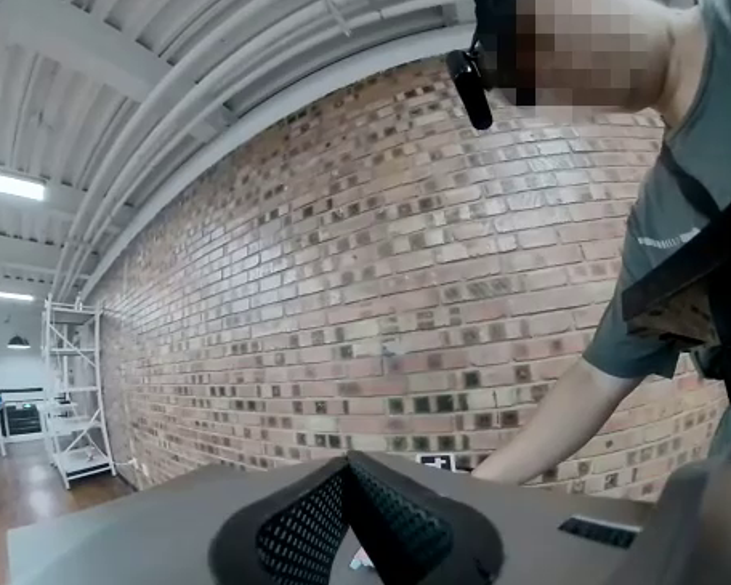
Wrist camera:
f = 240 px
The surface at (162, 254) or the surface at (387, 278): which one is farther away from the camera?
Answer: The surface at (162, 254).
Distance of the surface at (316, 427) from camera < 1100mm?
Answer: Yes.
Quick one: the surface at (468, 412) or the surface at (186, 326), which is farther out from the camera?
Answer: The surface at (186, 326).
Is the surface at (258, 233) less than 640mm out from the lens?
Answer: No.
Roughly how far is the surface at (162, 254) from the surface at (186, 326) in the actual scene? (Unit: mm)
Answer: 674mm.
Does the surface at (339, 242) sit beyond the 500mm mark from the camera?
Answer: Yes.
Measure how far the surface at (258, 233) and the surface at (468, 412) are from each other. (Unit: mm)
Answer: 1051mm.
